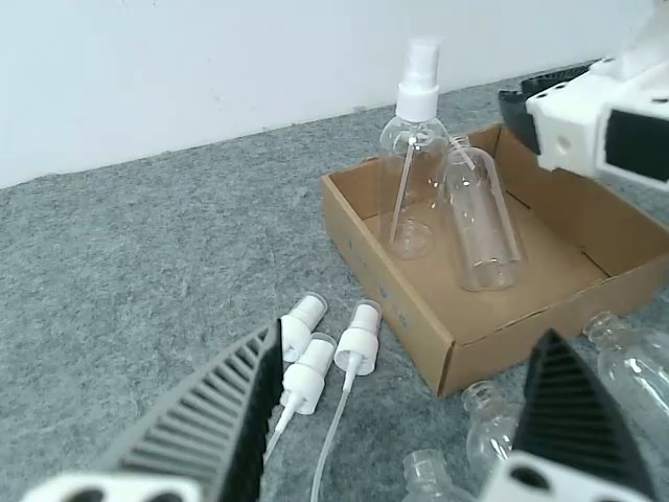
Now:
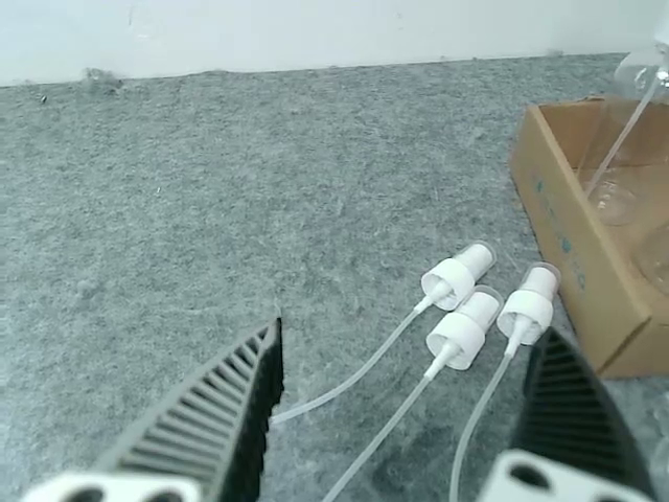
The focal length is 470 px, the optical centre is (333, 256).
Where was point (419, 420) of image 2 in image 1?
[279, 473]
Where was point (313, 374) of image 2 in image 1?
hidden
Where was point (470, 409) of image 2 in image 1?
[321, 448]
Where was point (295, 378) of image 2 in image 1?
hidden
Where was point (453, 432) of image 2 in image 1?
[309, 474]
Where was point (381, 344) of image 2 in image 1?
hidden
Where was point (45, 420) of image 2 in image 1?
out of view
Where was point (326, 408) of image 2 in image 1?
hidden
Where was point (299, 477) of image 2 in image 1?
out of view
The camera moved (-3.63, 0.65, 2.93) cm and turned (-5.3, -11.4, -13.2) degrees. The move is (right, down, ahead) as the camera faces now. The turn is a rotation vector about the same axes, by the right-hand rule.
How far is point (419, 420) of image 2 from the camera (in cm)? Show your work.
Match in image 1: (279, 473)
Lens distortion: small
Corrected for the turn = (279, 473) rotated by (5.3, 11.4, 13.2) degrees = (331, 414)
Shift in x = 331 − 419 = -88 px
Pixels from centre = 331 − 333 = -2 px
Depth = (focal length × move right − pixels from centre × move ahead) ÷ shift = (470 × (-3.63) − (-2) × 2.93) ÷ (-88) = (-1706.1 − (-5.86)) ÷ (-88) = -1700.24 ÷ (-88) = 19.3 cm
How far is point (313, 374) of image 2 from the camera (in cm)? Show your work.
Match in image 1: hidden, so can't triangulate
Estimated depth ≈ 21.3 cm
